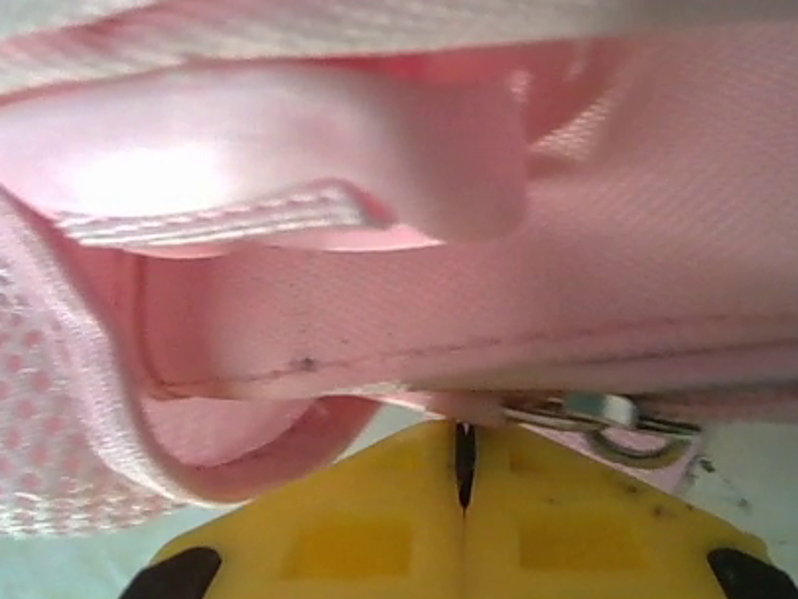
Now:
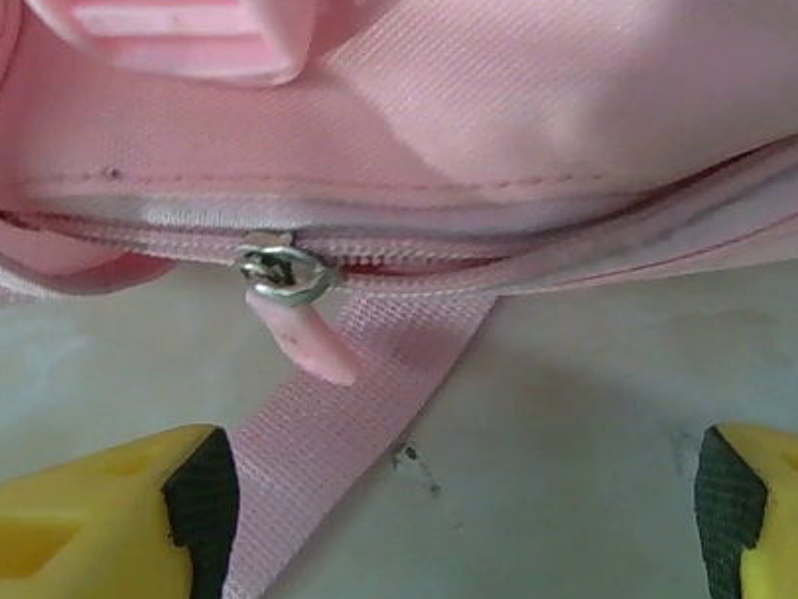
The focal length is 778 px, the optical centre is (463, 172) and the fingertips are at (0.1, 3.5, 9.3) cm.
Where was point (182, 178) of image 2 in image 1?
[389, 357]
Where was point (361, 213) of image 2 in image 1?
[644, 364]
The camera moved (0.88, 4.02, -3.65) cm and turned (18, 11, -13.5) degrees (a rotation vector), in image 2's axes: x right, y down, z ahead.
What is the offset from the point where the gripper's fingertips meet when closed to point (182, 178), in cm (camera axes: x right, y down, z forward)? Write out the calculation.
In image 1: (389, 357)
Lens distortion: small
Without the rotation = (389, 357) rotated by (-18, -11, 13.5) degrees = (130, 613)
Shift in y = 613 − 178 = 435 px
Pixels from centre = 613 − 172 = 441 px
Depth = (focal length × move down − pixels from centre × move ahead) / shift = (778 × 4.02 − 441 × (-3.65)) / 435 = (3127.56 − (-1609.65)) / 435 = 4737.21 / 435 = 10.9 cm
Right of the camera = (x − centre x) × depth / focal length = (182 − 463) × 10.9 / 778 = -3.9 cm
Down from the camera = (y − centre y) × depth / focal length = (178 − 172) × 10.9 / 778 = 0.1 cm
Offset = (right, down, depth) − fingertips = (-3.9, 0.1, 10.9) − (0.1, 3.5, 9.3) = (-4.0, -3.4, 1.6) cm
Between the fingers? no
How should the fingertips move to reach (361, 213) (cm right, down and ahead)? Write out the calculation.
In image 1: (644, 364)
Lens distortion: small
Without the rotation = (644, 364) rotated by (-18, -11, 13.5) degrees = (420, 672)
Shift in y = 672 − 213 = 459 px
Pixels from centre = 672 − 172 = 500 px
Depth = (focal length × move down − pixels from centre × move ahead) / shift = (778 × 4.02 − 500 × (-3.65)) / 459 = (3127.56 − (-1825)) / 459 = 4952.56 / 459 = 10.8 cm
Right of the camera = (x − centre x) × depth / focal length = (361 − 463) × 10.8 / 778 = -1.4 cm
Down from the camera = (y − centre y) × depth / focal length = (213 − 172) × 10.8 / 778 = 0.6 cm
Offset = (right, down, depth) − fingertips = (-1.4, 0.6, 10.8) − (0.1, 3.5, 9.3) = (-1.5, -2.9, 1.5) cm
Between the fingers? no
